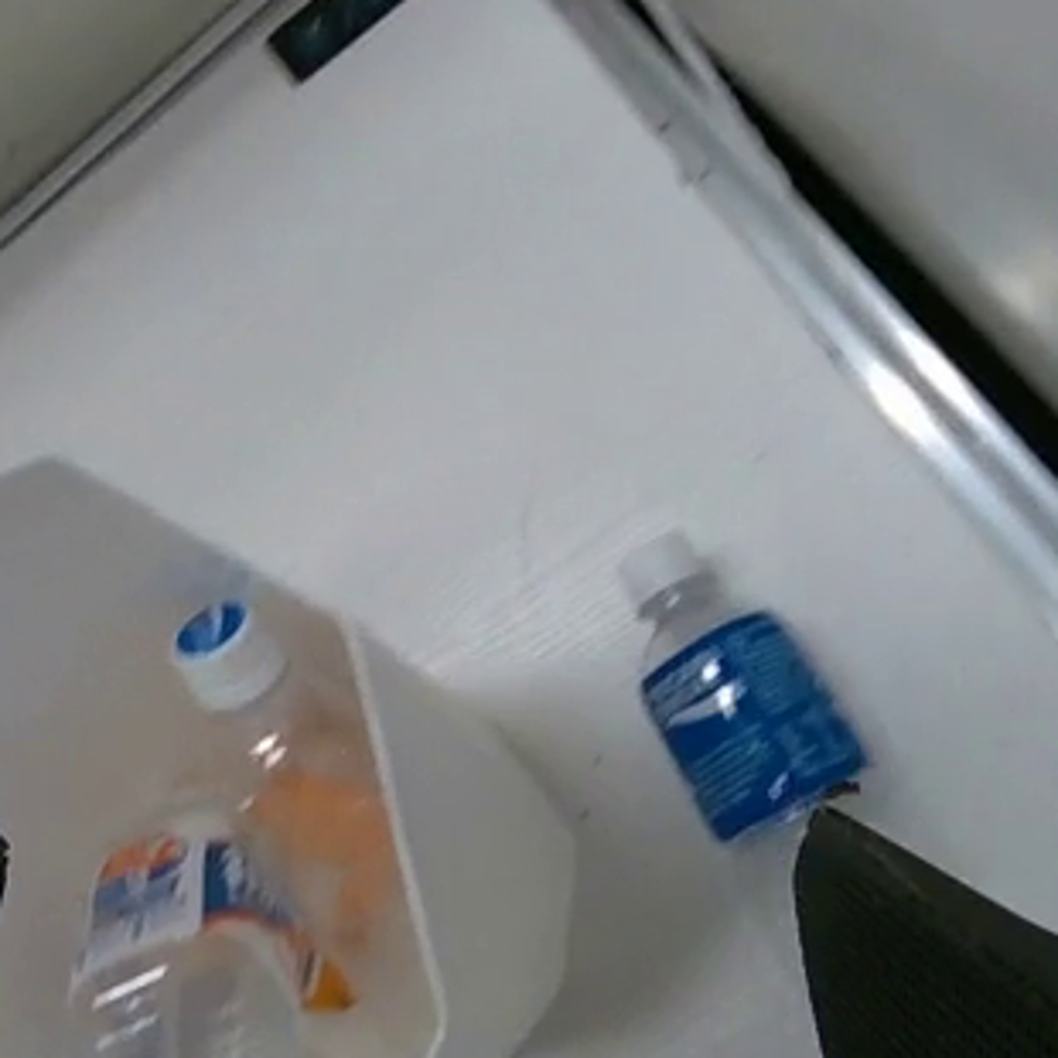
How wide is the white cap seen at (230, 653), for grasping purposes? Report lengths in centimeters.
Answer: ~3 centimeters
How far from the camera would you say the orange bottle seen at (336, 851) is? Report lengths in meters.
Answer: ~0.53 meters
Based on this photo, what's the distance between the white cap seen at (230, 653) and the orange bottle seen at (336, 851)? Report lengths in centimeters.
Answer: ~15 centimeters
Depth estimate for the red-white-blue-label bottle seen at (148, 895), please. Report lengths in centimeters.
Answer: ~44 centimeters
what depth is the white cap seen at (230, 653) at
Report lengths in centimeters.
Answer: ~41 centimeters
